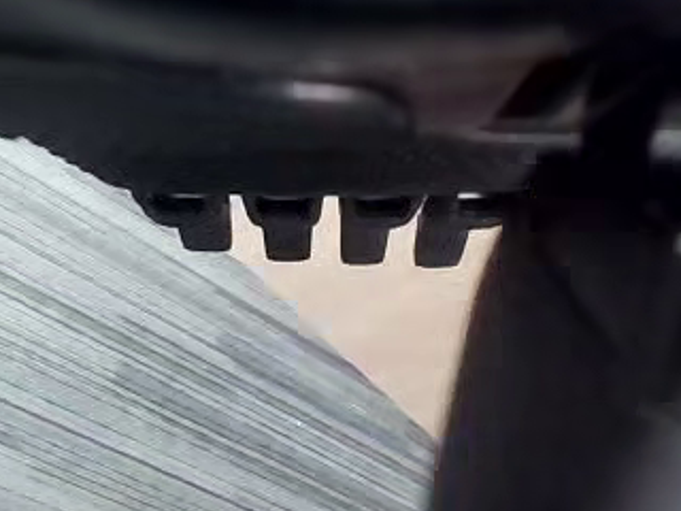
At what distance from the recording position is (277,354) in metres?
0.655

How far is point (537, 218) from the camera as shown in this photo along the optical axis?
63 mm

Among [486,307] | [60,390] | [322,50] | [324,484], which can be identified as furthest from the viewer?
[324,484]

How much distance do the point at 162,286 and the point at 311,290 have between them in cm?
15.0

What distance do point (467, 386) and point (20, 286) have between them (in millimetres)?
559

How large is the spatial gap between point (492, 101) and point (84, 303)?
0.575 m

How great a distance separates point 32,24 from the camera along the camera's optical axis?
0.046m

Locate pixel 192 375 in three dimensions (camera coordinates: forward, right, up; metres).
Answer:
(0.599, -0.143, -0.116)

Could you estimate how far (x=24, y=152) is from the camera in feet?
1.933

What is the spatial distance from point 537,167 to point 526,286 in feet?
0.038

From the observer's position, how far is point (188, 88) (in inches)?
2.02

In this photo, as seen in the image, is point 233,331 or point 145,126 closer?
point 145,126

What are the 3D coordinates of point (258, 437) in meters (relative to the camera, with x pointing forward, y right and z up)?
(0.611, -0.082, -0.181)

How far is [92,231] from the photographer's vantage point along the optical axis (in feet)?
1.959

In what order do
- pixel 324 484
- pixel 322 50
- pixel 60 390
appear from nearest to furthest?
pixel 322 50 < pixel 60 390 < pixel 324 484

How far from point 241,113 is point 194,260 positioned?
604 mm

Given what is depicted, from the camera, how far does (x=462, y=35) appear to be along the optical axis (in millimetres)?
47

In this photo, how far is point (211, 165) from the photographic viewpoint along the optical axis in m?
0.068

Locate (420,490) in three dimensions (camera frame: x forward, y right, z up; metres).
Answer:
(0.690, 0.090, -0.265)

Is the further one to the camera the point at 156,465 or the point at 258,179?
the point at 156,465

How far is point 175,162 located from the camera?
69mm
